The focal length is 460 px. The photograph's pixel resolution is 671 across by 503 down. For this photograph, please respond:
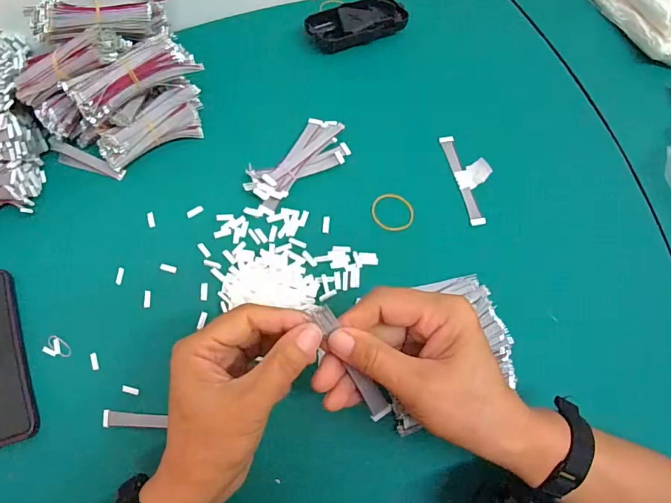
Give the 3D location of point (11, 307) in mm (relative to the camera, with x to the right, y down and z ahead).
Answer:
(-283, 44, 323)

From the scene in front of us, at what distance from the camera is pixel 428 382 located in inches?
8.67

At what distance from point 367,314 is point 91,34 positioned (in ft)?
0.981

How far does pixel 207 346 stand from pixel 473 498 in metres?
0.193

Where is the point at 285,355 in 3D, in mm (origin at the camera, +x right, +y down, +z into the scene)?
(-25, 53, 227)

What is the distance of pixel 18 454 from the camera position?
0.275m

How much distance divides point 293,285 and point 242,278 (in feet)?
0.131

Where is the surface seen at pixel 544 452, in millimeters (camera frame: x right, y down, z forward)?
(126, 109, 224)

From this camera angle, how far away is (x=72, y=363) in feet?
1.041

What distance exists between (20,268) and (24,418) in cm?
14.4

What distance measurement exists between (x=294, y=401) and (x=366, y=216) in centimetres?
16.6

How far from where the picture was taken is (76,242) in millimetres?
361

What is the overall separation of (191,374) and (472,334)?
0.152 meters

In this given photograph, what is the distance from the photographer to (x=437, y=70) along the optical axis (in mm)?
439

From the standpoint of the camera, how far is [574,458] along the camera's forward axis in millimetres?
225

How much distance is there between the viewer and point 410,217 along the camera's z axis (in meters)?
0.376

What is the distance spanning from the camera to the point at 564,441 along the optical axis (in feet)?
0.743

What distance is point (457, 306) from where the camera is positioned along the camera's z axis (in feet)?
0.763
